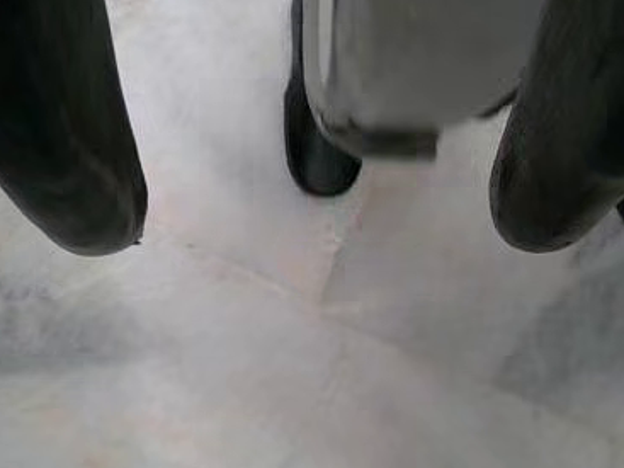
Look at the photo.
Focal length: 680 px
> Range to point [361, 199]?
599 mm
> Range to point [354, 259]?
596 mm
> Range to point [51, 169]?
73 mm
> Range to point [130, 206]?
94 mm
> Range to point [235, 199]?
589 mm
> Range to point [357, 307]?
593 mm
